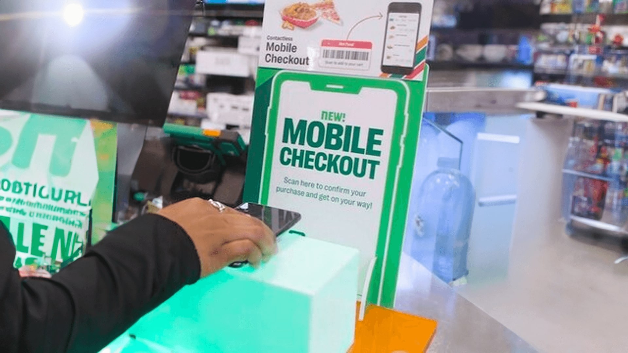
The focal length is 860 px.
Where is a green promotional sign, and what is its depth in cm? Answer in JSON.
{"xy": [339, 162], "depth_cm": 144.7}
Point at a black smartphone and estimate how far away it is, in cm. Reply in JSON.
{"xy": [269, 219], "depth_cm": 127.6}
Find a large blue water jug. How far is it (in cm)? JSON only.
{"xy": [444, 222], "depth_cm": 261.7}
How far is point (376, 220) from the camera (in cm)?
141.8
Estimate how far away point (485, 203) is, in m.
3.080
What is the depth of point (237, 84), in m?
3.863
